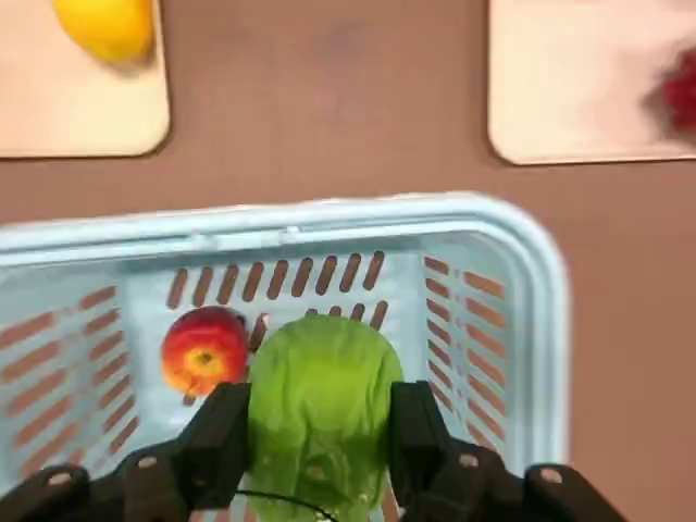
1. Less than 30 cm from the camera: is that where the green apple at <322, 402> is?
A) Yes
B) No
A
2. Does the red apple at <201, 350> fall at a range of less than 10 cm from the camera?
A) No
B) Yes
A
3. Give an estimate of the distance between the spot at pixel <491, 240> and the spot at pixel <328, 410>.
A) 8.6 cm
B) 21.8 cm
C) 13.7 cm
C
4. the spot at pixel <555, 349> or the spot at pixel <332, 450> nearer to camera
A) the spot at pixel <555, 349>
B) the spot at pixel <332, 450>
B
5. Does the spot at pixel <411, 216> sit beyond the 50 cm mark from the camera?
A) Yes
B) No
B
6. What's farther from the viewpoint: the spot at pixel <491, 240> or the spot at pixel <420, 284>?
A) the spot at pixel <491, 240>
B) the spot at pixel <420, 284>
B
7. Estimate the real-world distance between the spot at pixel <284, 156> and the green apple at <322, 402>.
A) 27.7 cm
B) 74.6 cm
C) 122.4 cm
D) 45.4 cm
A
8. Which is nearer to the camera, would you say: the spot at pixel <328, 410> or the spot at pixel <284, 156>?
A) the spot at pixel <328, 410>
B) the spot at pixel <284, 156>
A
